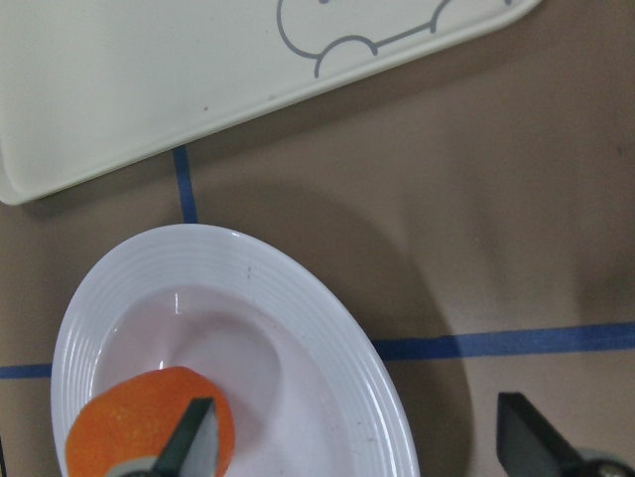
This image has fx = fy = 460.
**what is distance between the surface at (443, 296) and the surface at (198, 75)
I need it in millimeters. Digits only.**
171

**Calculate the distance from the surface at (362, 123) to the surface at (510, 333). I need it in millimeters. Digits only.**
110

**The surface at (362, 123) is how far from the camera in millimeters? Digits only.**
211

**distance from camera to the surface at (244, 155) in millimeters? Digits only.**
241

